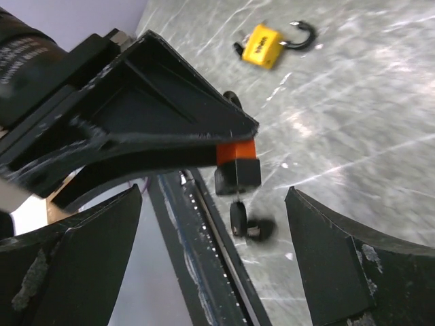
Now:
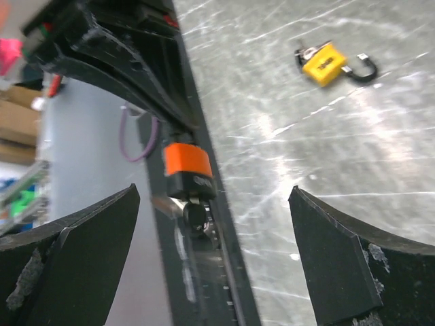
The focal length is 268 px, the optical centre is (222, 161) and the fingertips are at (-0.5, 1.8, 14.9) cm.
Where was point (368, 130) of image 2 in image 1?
[323, 97]
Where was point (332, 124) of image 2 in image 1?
[288, 104]
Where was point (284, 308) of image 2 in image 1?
[293, 315]
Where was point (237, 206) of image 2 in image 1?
[228, 217]
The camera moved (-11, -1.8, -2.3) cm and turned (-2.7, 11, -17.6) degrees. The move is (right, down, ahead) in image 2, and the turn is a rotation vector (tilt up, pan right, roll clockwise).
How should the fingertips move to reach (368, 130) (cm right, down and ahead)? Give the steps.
Same point in image 1: (323, 97)
Lens distortion: small
With the camera's turn undone = (323, 97) rotated by (2.7, -11, 17.6) degrees = (284, 112)
Disparity in x = 284 - 368 = -84 px
Pixels from centre = 284 - 222 = 62 px
Depth = (focal length * move right - pixels from centre * move ahead) / disparity = (268 * (-11) - 62 * (-2.3)) / (-84) = (-2948 - (-142.6)) / (-84) = -2805.4 / (-84) = 33.4 cm
Right of the camera ~ 18.3 cm
Down from the camera ~ -3.9 cm
From the fingertips = (right, down, depth) - fingertips = (18.3, -3.9, 33.4) - (-0.5, 1.8, 14.9) = (18.8, -5.7, 18.5) cm
If I closed now, would that point be between the fingertips? no
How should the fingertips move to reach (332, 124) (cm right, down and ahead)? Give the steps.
Same point in image 1: (288, 104)
Lens distortion: small
With the camera's turn undone = (288, 104) rotated by (2.7, -11, 17.6) degrees = (252, 107)
Disparity in x = 252 - 332 = -80 px
Pixels from centre = 252 - 222 = 30 px
Depth = (focal length * move right - pixels from centre * move ahead) / disparity = (268 * (-11) - 30 * (-2.3)) / (-80) = (-2948 - (-69)) / (-80) = -2879 / (-80) = 36.0 cm
Right of the camera = (x - centre x) * depth / focal length = (332 - 222) * 36.0 / 268 = 14.8 cm
Down from the camera = (y - centre y) * depth / focal length = (124 - 161) * 36.0 / 268 = -5.0 cm
From the fingertips = (right, down, depth) - fingertips = (14.8, -5.0, 36.0) - (-0.5, 1.8, 14.9) = (15.3, -6.8, 21.1) cm
If I closed now, would that point be between the fingertips? no
